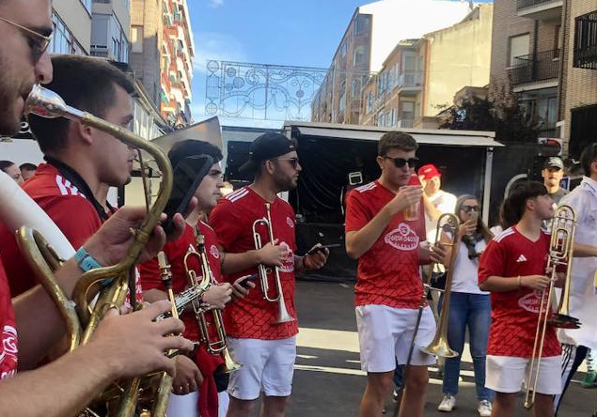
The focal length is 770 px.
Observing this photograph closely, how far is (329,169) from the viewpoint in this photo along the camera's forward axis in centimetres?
1704

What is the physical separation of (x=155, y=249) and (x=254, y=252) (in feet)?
8.33

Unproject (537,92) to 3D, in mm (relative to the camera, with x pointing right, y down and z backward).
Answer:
(10505, -5074, -34148)

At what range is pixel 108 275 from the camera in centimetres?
154

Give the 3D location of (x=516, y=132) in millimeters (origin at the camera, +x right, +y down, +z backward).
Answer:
(8707, -2996, -30895)

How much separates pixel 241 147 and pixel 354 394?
1187 centimetres

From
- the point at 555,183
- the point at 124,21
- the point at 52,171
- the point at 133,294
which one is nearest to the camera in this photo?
the point at 133,294

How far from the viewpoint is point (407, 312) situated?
4.89m

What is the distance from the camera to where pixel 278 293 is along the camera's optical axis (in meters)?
4.39

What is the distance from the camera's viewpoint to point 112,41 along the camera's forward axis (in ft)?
121

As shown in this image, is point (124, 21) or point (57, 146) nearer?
point (57, 146)

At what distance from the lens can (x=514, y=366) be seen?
16.6 ft

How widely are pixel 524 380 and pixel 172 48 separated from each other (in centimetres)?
7797

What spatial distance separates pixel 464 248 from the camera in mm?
7260

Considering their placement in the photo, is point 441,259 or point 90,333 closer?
point 90,333

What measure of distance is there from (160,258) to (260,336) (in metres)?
1.43

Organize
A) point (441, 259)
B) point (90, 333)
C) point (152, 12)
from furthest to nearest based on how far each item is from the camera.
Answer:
point (152, 12)
point (441, 259)
point (90, 333)

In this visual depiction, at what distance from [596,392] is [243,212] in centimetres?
514

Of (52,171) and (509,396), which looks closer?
(52,171)

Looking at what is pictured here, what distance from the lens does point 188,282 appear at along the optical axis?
3.68m

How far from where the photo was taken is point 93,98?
99.1 inches

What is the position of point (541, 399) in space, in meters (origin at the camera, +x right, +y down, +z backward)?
(1.65, 1.30, -5.15)

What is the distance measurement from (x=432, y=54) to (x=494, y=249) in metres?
46.5
